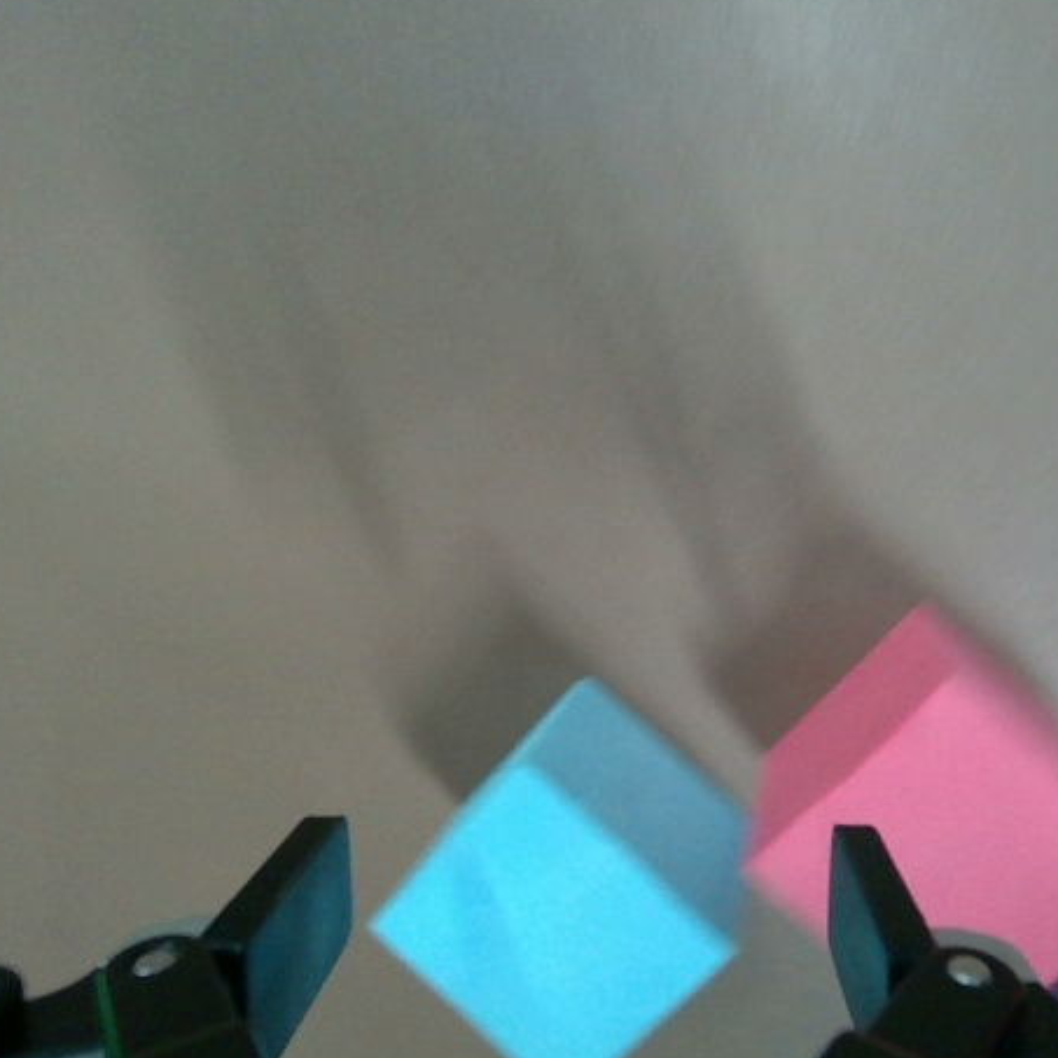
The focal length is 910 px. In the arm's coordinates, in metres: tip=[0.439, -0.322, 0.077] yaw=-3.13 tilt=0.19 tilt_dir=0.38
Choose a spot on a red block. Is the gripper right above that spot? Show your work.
Red block: at (965, 788)
Going straight down, the gripper lands at: (663, 716)
Gap right in the picture: about 0.069 m
Gap up in the picture: about 0.009 m, ignoring height (the point only appears below the landing spot because of the viewpoint)
Picture right, in the arm's axes = (cos(yaw), sin(yaw)) = (cos(-3.13), sin(-3.13)) = (-1.000, -0.012)
Picture up, in the arm's axes = (-sin(yaw), cos(yaw)) = (0.012, -1.000)
Move = gap right * picture right + gap up * picture up = 0.069 * (-1.000, -0.012) + 0.009 * (0.012, -1.000) = (-0.069, -0.010) m
Goal = tip + move = (0.439, -0.322) + (-0.069, -0.010) = (0.370, -0.332) m
Length of the move = sqrt((-0.069)^2 + (-0.010)^2) = 0.070 m
Lined up (within 0.02 m)? 0.070 >= 0.02, so no
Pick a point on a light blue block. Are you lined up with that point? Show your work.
Light blue block: at (566, 881)
Going straight down, the gripper lands at: (663, 716)
Gap right in the picture: about -0.013 m
Gap up in the picture: about -0.018 m
Picture right, in the arm's axes = (cos(yaw), sin(yaw)) = (cos(-3.13), sin(-3.13)) = (-1.000, -0.012)
Picture up, in the arm's axes = (-sin(yaw), cos(yaw)) = (0.012, -1.000)
Move = gap right * picture right + gap up * picture up = -0.013 * (-1.000, -0.012) + (-0.018) * (0.012, -1.000) = (0.013, 0.018) m
Goal = tip + move = (0.439, -0.322) + (0.013, 0.018) = (0.452, -0.304) m
Length of the move = sqrt(0.013^2 + 0.018^2) = 0.022 m
Lined up (within 0.02 m)? 0.022 >= 0.02, so no
